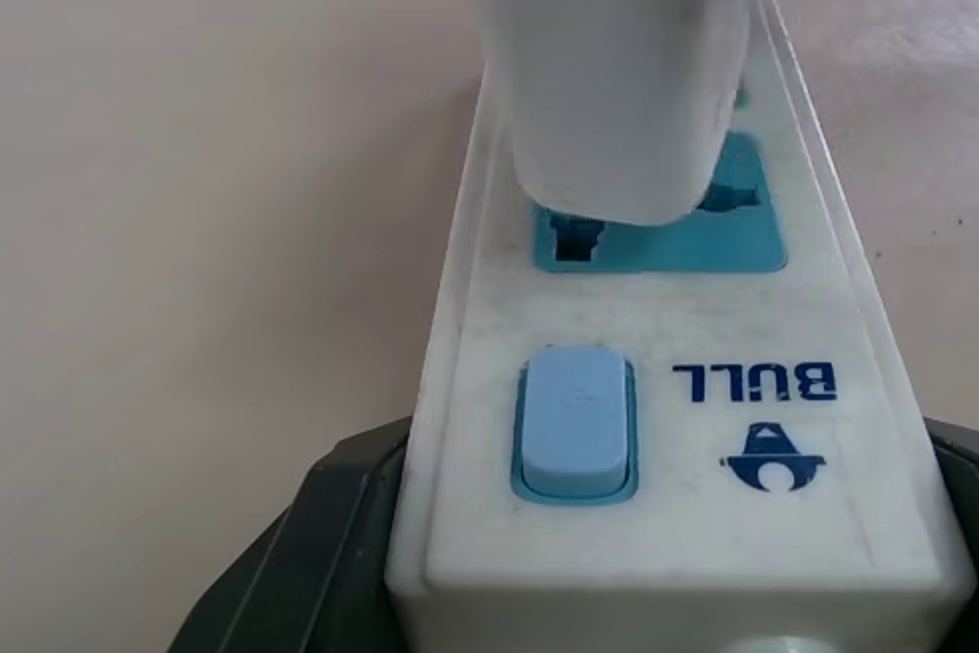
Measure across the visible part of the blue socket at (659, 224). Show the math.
Real span ≈ 3.6 cm
Endpoints: (534, 256), (772, 197)
Span in the image = √((772 - 534)² + (256 - 197)²) = 245 px
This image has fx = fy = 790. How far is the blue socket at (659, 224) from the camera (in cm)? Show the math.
Distance from the camera = focal length · real span / span in the image = 790 · 3.6 / 245 = 11.6 cm
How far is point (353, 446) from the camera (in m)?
0.089
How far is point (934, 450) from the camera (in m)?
0.086
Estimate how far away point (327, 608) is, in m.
0.064
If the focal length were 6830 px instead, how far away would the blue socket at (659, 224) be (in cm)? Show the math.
Distance from the camera = focal length · real span / span in the image = 6830 · 3.6 / 245 = 100.4 cm
